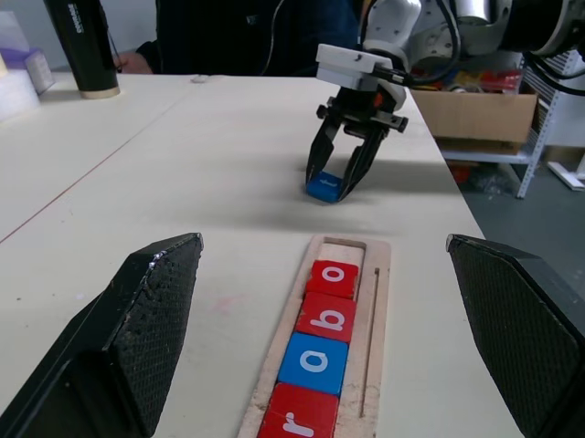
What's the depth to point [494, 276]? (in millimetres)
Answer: 79 millimetres
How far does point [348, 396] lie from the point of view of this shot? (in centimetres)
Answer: 17.8 centimetres
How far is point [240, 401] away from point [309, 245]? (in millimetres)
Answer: 136 millimetres
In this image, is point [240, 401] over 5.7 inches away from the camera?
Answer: yep
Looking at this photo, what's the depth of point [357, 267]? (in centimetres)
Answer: 24.9 centimetres
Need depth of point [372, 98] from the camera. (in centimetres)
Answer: 31.6 centimetres
